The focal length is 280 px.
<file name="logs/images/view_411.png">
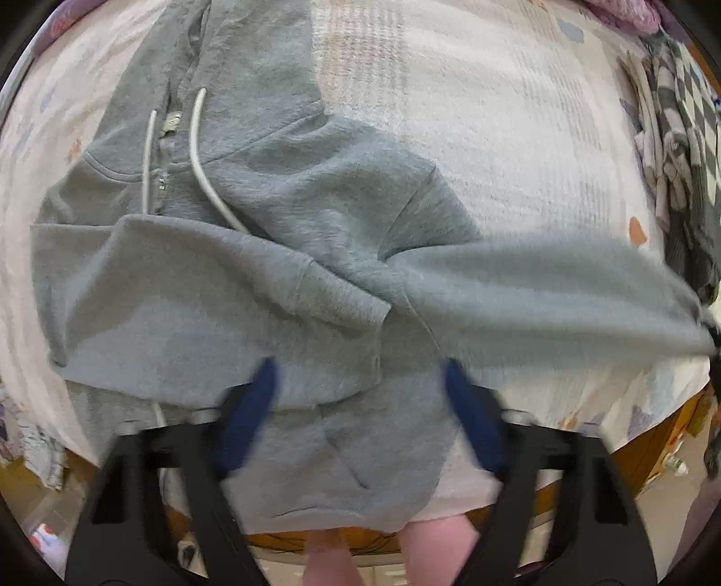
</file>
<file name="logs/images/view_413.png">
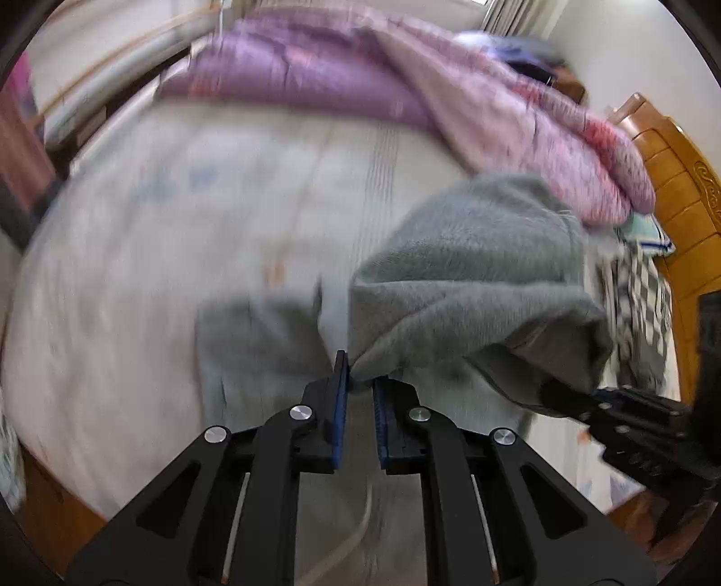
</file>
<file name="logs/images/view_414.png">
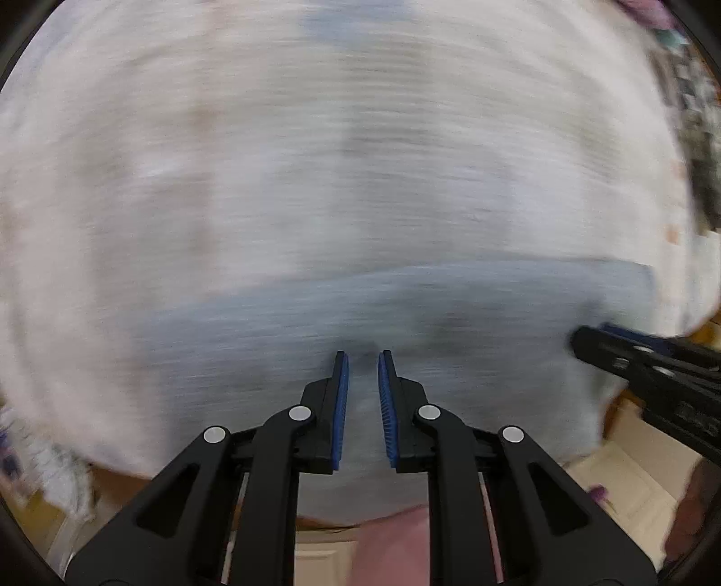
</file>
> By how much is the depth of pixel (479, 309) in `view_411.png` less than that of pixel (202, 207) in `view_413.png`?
0.255 metres
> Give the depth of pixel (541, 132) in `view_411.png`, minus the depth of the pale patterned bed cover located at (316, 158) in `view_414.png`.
0.058 metres
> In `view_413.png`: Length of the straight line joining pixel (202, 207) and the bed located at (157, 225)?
around 0.091 metres
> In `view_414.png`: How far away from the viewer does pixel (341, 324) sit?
around 0.152 metres
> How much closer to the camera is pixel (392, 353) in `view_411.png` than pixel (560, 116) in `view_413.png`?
0.402 metres
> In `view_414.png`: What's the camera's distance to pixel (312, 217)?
around 0.132 metres
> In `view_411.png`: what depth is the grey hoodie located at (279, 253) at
around 0.140 metres
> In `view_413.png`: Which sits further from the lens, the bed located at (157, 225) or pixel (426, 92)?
pixel (426, 92)
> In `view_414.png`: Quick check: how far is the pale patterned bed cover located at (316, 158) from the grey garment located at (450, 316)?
around 0.113 metres
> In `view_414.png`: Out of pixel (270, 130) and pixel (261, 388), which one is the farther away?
pixel (261, 388)
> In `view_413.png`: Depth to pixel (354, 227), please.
around 0.454 metres
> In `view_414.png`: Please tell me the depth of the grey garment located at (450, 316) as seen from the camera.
around 0.154 metres
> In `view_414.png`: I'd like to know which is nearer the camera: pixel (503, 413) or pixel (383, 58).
pixel (383, 58)
